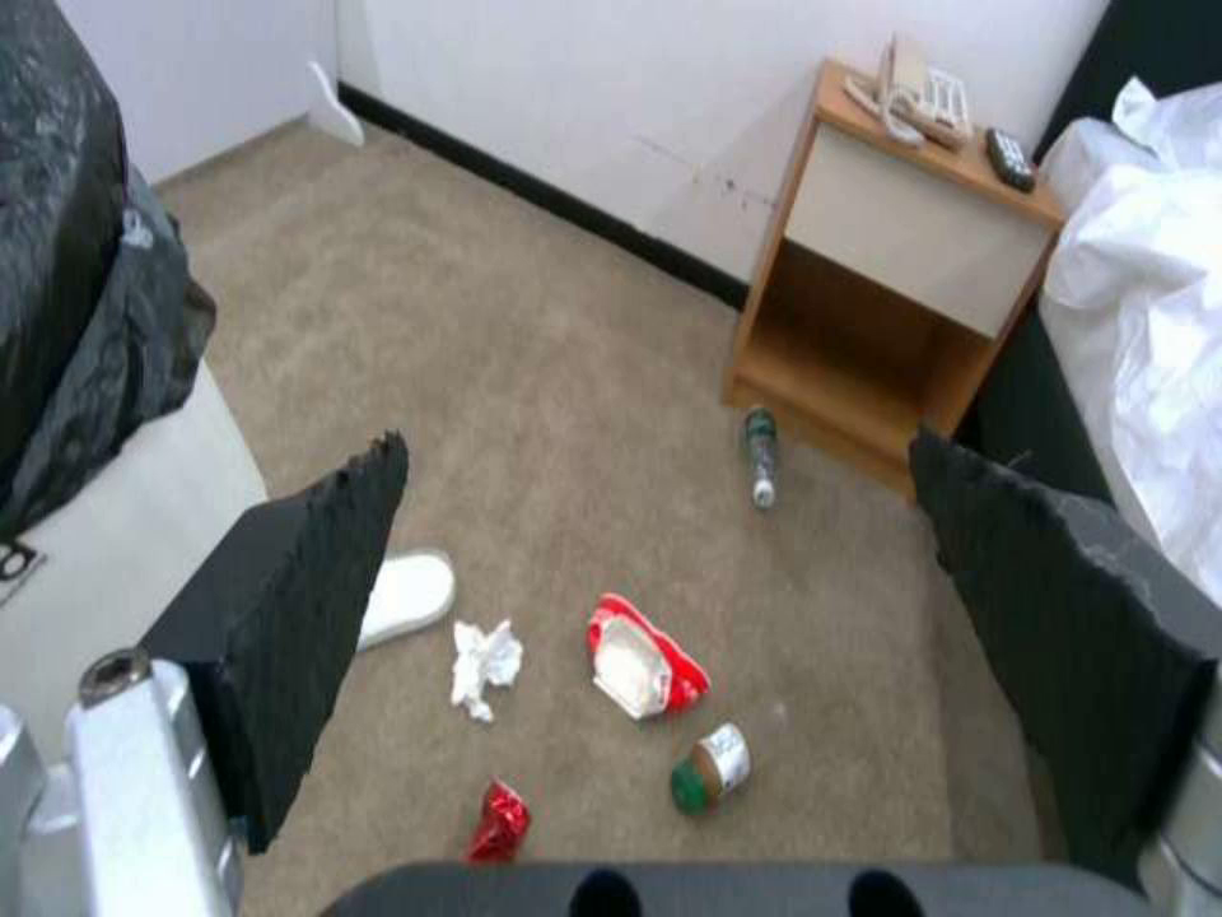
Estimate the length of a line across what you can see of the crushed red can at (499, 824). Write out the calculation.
Physical span ≈ 5.0 cm
Edges: (480, 819), (526, 833)
Apparent span = √((526 - 480)² + (833 - 819)²) = 48 px
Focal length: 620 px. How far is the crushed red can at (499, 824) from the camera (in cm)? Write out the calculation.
Depth = focal length · physical span / apparent span = 620 · 5.0 / 48 = 64.6 cm
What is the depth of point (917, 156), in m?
0.92
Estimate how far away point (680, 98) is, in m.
1.30
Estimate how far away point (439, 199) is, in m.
1.40
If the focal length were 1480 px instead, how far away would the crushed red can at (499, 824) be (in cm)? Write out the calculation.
Depth = focal length · physical span / apparent span = 1480 · 5.0 / 48 = 154.2 cm
